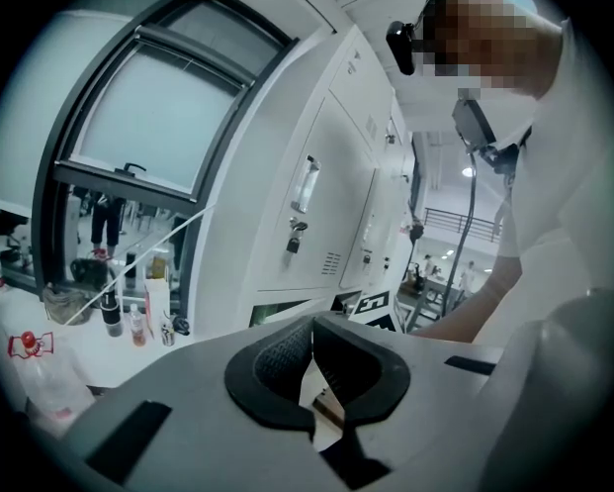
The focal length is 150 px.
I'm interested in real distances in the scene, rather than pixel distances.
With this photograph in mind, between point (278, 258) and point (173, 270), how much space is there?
2.716 ft

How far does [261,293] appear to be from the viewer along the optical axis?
0.272 meters

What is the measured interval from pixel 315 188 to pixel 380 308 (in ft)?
0.808

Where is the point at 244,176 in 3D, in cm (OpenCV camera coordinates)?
(-15.2, -16.9, 33.1)

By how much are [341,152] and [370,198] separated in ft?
0.669

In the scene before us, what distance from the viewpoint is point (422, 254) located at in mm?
4958

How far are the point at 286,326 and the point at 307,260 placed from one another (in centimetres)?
24.9

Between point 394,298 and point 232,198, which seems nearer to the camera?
point 394,298

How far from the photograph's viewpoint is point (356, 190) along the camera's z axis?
0.405 m

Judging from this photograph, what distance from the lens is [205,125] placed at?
61.2 centimetres

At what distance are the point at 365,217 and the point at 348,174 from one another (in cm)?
16.2

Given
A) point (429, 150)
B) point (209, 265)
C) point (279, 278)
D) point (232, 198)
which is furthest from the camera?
point (429, 150)

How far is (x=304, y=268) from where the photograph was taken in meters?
0.338

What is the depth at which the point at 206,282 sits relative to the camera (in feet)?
1.396

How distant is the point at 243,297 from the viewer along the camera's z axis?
0.246 m

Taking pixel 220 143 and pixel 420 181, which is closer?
pixel 220 143

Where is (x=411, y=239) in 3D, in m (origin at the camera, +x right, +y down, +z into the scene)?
(1.346, -0.085, 1.692)

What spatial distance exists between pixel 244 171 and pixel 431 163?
6.088 m

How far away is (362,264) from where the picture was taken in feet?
1.801

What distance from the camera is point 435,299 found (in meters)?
1.541

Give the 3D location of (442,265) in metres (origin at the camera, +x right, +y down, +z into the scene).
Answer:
(4.993, 0.752, 4.387)

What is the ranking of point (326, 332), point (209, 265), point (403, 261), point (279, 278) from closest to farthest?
1. point (326, 332)
2. point (279, 278)
3. point (209, 265)
4. point (403, 261)

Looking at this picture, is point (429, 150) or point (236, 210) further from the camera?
point (429, 150)
